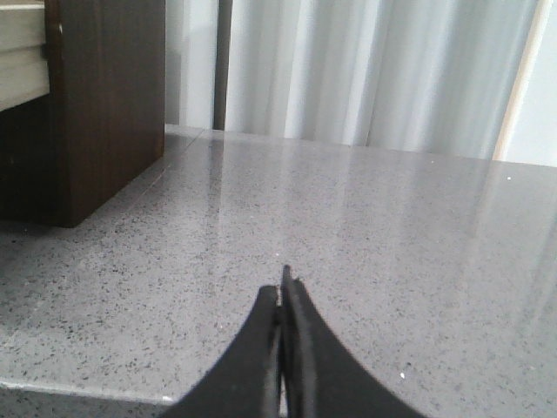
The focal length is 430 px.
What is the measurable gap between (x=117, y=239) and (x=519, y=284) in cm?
34.2

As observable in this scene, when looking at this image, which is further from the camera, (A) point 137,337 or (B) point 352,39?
(B) point 352,39

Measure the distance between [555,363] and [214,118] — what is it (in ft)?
2.140

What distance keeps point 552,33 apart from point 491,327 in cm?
62.1

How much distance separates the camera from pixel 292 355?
0.082 metres

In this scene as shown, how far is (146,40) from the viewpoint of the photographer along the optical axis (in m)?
0.478

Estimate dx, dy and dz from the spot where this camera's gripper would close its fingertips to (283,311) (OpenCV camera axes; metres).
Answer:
(-0.001, -0.007, -0.021)

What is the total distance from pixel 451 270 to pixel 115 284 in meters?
0.277

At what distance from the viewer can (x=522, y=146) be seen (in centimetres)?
78.7

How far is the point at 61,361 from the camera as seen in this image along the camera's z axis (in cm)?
23.3

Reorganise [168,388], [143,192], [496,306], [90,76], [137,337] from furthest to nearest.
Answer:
1. [143,192]
2. [90,76]
3. [496,306]
4. [137,337]
5. [168,388]

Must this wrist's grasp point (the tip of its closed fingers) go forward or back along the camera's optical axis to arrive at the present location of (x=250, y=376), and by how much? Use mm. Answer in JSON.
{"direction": "back", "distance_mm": 45}

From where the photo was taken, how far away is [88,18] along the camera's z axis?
1.139 ft

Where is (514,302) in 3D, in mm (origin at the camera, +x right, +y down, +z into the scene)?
(188, 81, 339)

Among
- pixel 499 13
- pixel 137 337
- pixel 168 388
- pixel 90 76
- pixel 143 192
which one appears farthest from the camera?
pixel 499 13

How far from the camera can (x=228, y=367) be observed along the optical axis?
75 mm

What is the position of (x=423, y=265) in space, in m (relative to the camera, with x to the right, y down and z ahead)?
(0.131, 0.059, 0.381)

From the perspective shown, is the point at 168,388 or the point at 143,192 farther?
the point at 143,192

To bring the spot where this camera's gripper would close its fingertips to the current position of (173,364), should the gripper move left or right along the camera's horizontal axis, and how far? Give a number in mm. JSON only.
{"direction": "left", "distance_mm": 60}

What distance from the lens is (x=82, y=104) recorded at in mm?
355

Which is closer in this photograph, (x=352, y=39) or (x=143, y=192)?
(x=143, y=192)

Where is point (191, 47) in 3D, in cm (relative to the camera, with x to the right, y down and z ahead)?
(-14.8, -26.3, 74.9)

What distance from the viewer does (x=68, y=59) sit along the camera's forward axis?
0.326 metres

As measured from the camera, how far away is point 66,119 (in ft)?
1.106

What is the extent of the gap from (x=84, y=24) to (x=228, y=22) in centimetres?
43.5

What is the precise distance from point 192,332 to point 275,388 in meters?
0.208

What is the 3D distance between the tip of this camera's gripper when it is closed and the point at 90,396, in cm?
15.4
